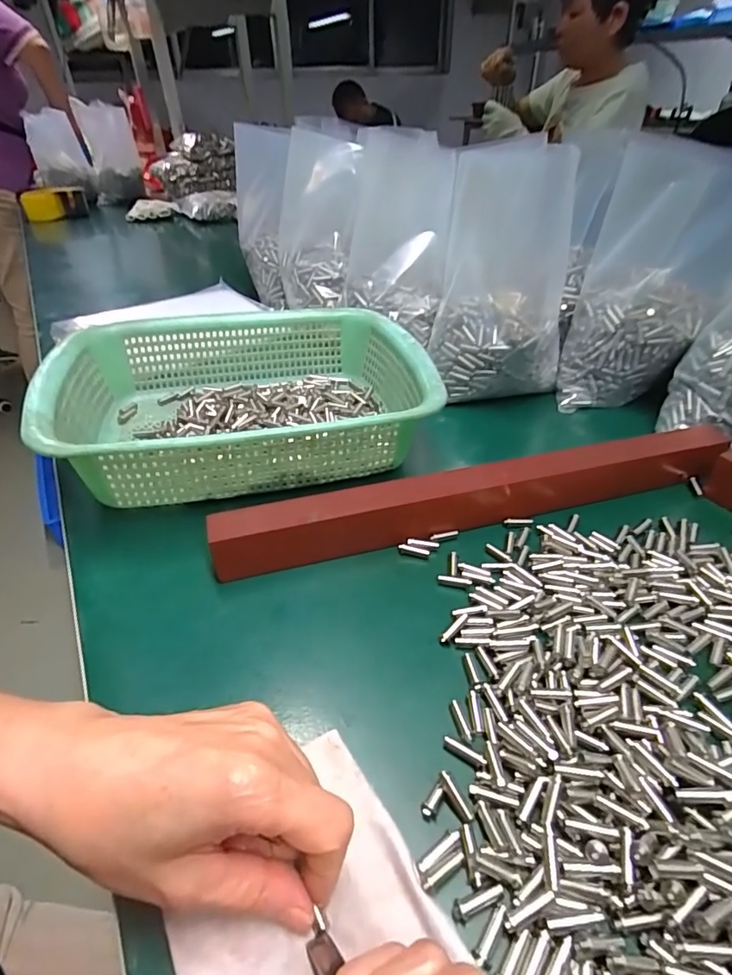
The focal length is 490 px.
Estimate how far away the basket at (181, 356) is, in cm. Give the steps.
Opposite edges: (19, 428), (445, 386)
Real size ≈ 37.0 cm
Size in the image = √((445 - 19)² + (428 - 386)²) = 428 px
Distance = focal length × real size / size in the image = 490 × 37.0 / 428 = 42.4 cm
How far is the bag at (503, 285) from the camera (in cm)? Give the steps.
Opposite edges: (512, 139), (486, 399)
Real size ≈ 25.9 cm
Size in the image = √((512 - 486)² + (399 - 139)²) = 261 px
Distance = focal length × real size / size in the image = 490 × 25.9 / 261 = 48.6 cm
